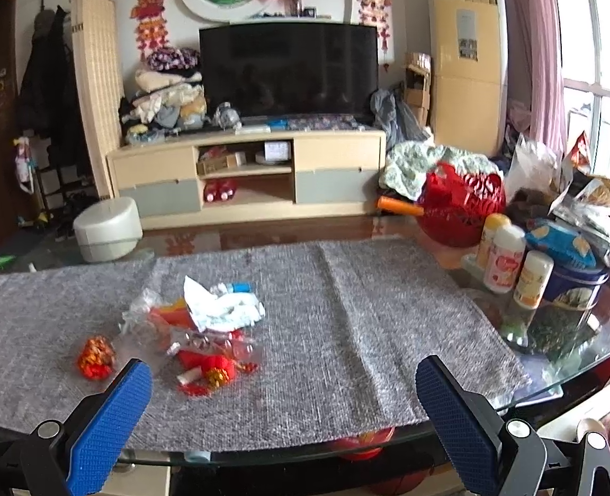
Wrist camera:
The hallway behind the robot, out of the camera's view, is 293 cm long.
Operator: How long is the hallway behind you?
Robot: 293 cm
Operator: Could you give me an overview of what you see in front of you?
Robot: I see a living room with a glass table partly covered by a grey cloth, with a small pile of red, white and clear plastic items on it. Bottles, a tin and a red basket sit at the right, and beyond the table a large dark TV stands on a cream and grey cabinet. Piles of fabric, boxes and bags are around the cabinet, and a pink curtain hangs by the window.
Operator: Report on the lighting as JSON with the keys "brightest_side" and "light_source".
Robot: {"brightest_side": "right", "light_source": "window"}
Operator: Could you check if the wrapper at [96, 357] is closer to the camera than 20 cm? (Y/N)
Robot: N
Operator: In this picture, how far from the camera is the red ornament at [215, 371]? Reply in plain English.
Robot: From the viewpoint of this photo, the red ornament at [215, 371] is 30.7 cm away.
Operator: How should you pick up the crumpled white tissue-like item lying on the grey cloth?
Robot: Pinch it gently from above with a light grip so it doesn't tear or drag the items beneath it.
